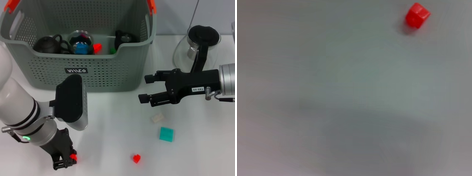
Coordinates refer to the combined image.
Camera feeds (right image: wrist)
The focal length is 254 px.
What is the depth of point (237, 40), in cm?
20.7
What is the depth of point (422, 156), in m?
0.194
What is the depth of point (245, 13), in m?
0.213
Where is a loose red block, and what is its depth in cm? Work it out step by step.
Location: (417, 16)
Endpoints: (408, 26), (423, 7)
Size in the image = √((423 - 408)² + (26 - 7)²) = 24 px
True size ≈ 2.0 cm
Distance from the camera = focal length · true size / size in the image = 254 · 2.0 / 24 = 21.2 cm
